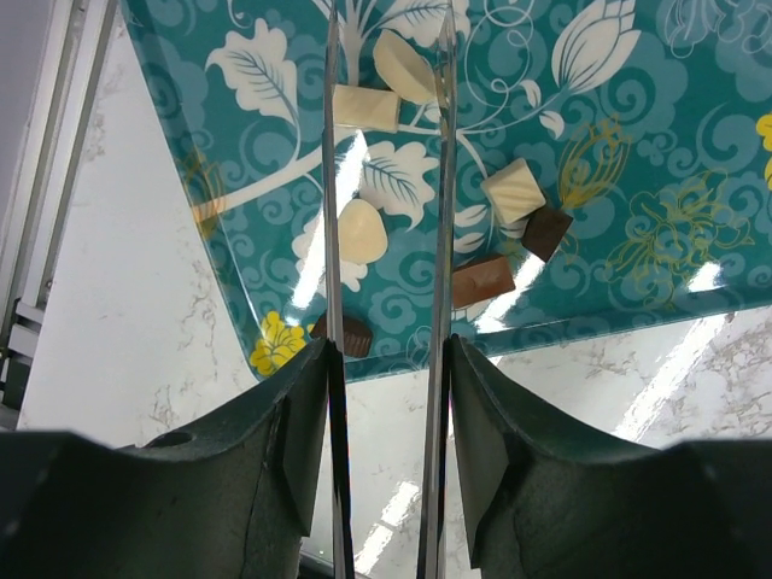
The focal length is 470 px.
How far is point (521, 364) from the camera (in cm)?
29.8
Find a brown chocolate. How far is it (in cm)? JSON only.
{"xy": [480, 280], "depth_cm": 26.2}
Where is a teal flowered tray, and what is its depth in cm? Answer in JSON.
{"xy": [633, 105], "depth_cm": 24.2}
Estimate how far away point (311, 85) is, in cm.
24.8
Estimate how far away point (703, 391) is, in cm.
29.7
